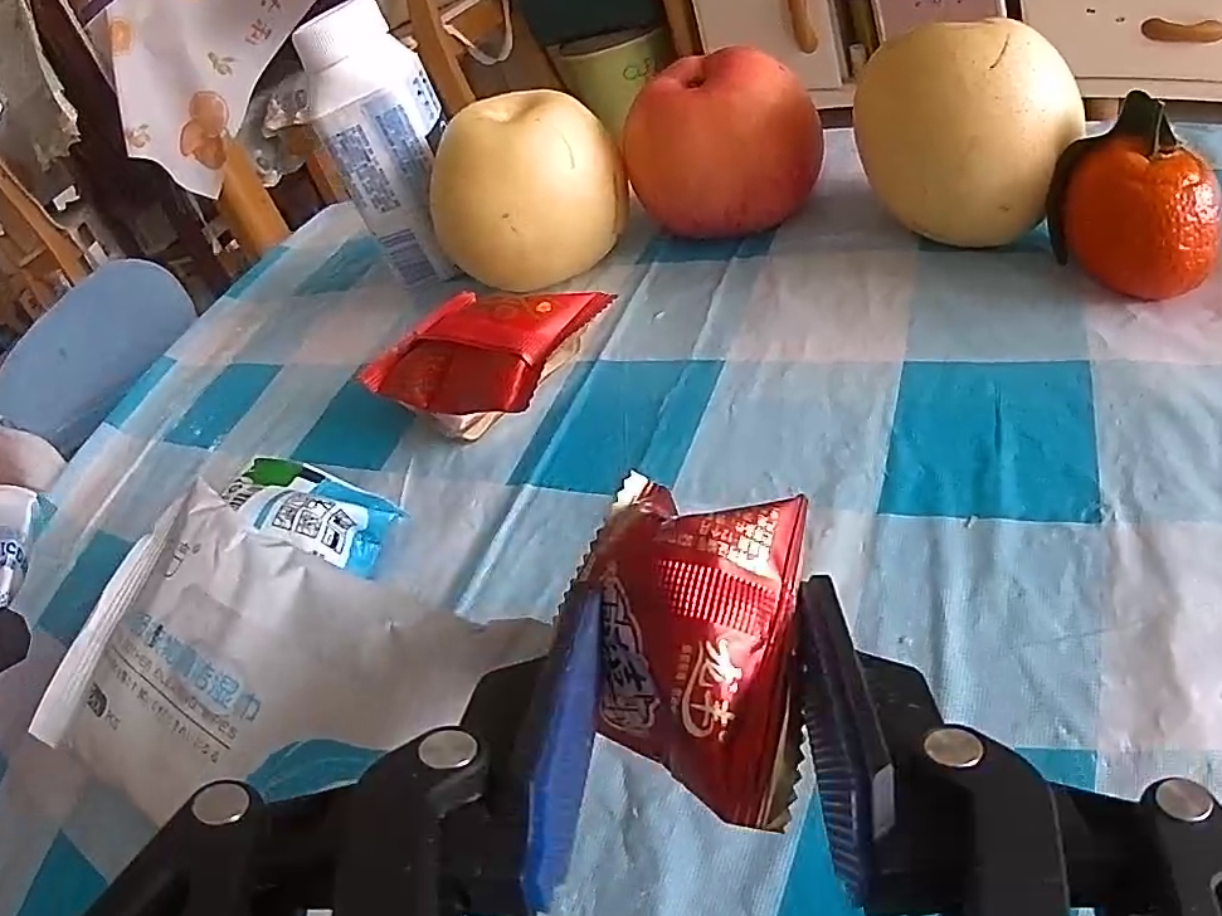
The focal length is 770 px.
quick one: does the apple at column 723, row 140 move right or left to get to the white bottle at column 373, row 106? Answer: left
Assess: is the apple too wide for a finger spread of 14 centimeters? (Y/N) Answer: N
Which way, closer to the camera or farther from it, must the apple be carried to arrive at the white bag at column 225, row 644? Answer: closer
